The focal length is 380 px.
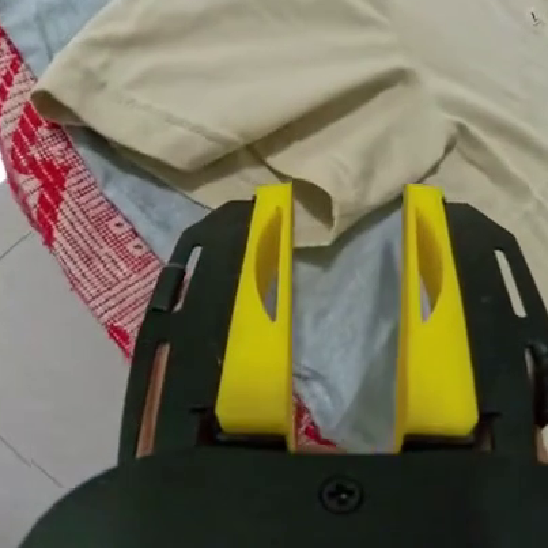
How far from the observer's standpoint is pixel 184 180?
0.195 meters

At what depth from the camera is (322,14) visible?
233 mm

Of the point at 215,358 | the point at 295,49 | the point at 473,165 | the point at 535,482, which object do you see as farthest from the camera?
the point at 473,165

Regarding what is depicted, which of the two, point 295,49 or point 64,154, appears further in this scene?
point 295,49

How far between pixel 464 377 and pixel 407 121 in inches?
9.10

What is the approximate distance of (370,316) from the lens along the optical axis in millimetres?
235

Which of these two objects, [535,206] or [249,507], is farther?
[535,206]

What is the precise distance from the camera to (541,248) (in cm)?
34.0

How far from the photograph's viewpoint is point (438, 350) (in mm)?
74

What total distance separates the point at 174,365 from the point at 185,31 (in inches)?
7.73

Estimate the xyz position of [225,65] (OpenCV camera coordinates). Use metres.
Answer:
(-0.033, -0.120, 0.204)

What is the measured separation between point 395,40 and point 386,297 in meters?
0.208

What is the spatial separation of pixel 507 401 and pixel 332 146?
0.658 ft

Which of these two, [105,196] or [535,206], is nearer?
[105,196]

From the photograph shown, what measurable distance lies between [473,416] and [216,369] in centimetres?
5.0

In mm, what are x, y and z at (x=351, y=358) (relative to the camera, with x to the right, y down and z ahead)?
(44, 51, 224)

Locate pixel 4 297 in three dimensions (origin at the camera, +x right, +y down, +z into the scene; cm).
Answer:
(-68.2, 8.6, 86.5)

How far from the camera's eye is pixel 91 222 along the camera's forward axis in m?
0.175

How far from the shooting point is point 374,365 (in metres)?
0.233

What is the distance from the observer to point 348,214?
22.0 centimetres

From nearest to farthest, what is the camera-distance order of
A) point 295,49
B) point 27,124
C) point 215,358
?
1. point 215,358
2. point 27,124
3. point 295,49

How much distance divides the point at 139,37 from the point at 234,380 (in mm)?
193

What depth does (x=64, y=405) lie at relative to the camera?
954 mm
